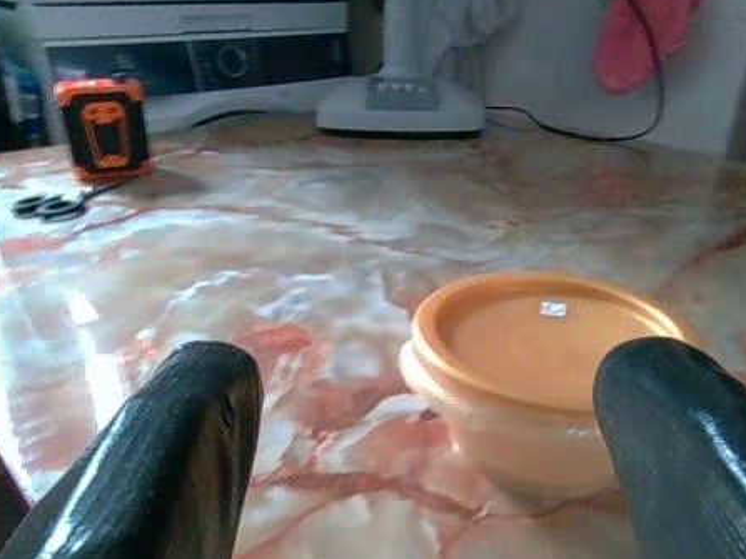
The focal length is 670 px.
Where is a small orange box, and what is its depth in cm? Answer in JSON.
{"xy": [105, 124], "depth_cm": 66.8}
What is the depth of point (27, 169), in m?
0.73
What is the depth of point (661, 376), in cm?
9.0
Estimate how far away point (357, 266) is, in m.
0.50
